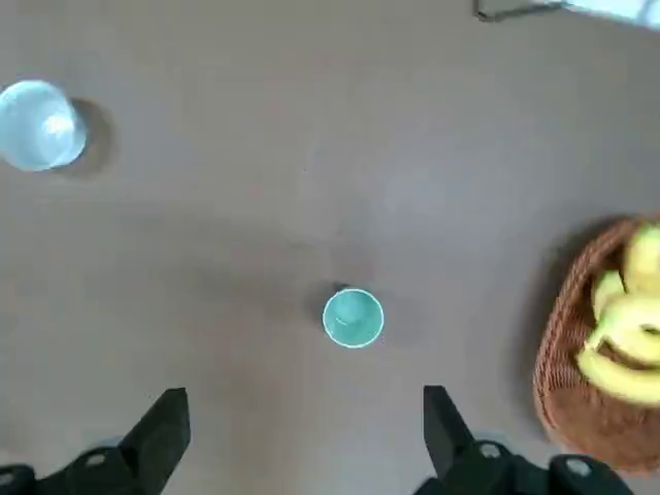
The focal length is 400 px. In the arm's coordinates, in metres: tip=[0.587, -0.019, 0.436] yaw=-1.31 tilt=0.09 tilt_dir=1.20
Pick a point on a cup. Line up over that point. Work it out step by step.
Cup: at (352, 317)
Where the gripper would land: (347, 266)
Gap right in the picture ~ 0.008 m
Gap up in the picture ~ -0.072 m
Picture right, in the arm's axes = (cos(yaw), sin(yaw)) = (cos(-1.31), sin(-1.31)) = (0.258, -0.966)
Picture up, in the arm's axes = (-sin(yaw), cos(yaw)) = (0.966, 0.258)
Move = gap right * picture right + gap up * picture up = 0.008 * (0.258, -0.966) + (-0.072) * (0.966, 0.258) = (-0.067, -0.026) m
Target = tip + move = (0.587, -0.019) + (-0.067, -0.026) = (0.520, -0.045) m
Length of the move = sqrt((-0.067)**2 + (-0.026)**2) = 0.072 m
Lined up already (within 0.02 m)? 0.072 >= 0.02, so no
